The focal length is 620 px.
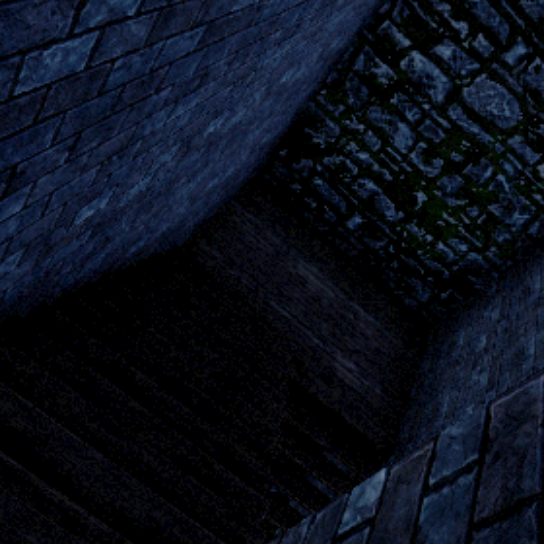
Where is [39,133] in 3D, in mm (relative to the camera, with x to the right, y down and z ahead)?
(-799, -480, 2376)

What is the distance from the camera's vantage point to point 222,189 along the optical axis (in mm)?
8109

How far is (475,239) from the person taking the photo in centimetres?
950

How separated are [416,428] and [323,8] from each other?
5444 millimetres

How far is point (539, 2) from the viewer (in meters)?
7.64

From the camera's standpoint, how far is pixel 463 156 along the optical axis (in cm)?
895

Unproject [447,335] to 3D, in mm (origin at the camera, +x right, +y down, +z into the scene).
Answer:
(2880, 1037, 9727)

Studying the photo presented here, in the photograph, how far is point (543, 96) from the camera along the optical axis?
812 cm

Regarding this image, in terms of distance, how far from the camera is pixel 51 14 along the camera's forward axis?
6.17ft

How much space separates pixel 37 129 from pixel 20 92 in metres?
0.30

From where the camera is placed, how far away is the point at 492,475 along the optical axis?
1.20 metres

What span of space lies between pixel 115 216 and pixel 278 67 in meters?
2.02

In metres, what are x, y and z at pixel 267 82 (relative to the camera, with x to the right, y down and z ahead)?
(0.00, -1.57, 5.40)

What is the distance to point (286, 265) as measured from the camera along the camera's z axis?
31.4 ft

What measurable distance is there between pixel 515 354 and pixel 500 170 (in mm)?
2988

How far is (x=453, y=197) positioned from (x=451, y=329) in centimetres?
212

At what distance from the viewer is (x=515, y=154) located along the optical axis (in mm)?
8625

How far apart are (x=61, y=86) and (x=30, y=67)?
261 mm
